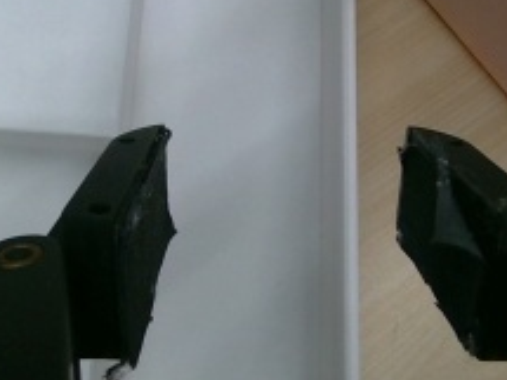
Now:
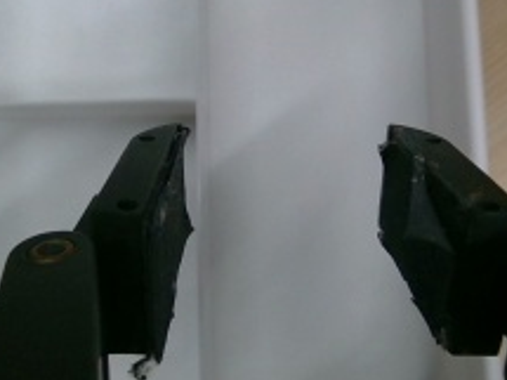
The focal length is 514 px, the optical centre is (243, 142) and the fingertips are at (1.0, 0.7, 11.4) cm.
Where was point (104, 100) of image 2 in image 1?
[36, 131]
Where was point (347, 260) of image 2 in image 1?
[253, 290]
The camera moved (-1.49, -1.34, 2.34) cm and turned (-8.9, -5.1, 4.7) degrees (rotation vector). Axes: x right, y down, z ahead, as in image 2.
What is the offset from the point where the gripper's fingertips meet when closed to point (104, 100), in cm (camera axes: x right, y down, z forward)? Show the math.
In image 1: (36, 131)
Lens distortion: small
Without the rotation = (36, 131) rotated by (8.9, 5.1, -4.7) degrees = (82, 67)
Disparity in y = 67 - 100 = -33 px
Pixels from centre = 67 - 142 = -75 px
Depth = (focal length × move down - pixels from centre × move ahead) / disparity = (514 × (-1.34) - (-75) × 2.34) / (-33) = (-688.76 - (-175.5)) / (-33) = -513.26 / (-33) = 15.6 cm
Right of the camera = (x - centre x) × depth / focal length = (104 - 243) × 15.6 / 514 = -4.2 cm
Down from the camera = (y - centre y) × depth / focal length = (100 - 142) × 15.6 / 514 = -1.3 cm
Offset = (right, down, depth) - fingertips = (-4.2, -1.3, 15.6) - (1.0, 0.7, 11.4) = (-5.2, -2.0, 4.2) cm
Would the fingertips close on that exact spot? no
